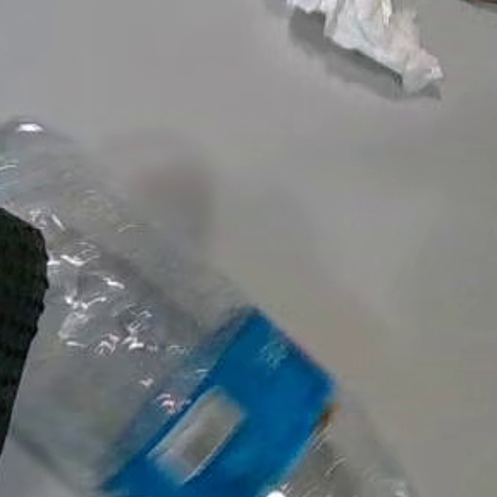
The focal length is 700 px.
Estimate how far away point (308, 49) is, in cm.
24.7
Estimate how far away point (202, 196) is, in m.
0.20
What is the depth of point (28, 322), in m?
0.09
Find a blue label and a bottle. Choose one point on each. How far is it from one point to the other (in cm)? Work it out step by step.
Blue label: pixel (202, 475), depth ≈ 13.9 cm
Bottle: pixel (167, 398), depth ≈ 15.2 cm
Difference in the image plane ≈ 1.4 cm
Depth difference = 15.2 - 13.9 = 1.3 cm
Total distance = √(difference in the image plane² + depth difference²) = √(1.4² + 1.3²) = 1.9 cm
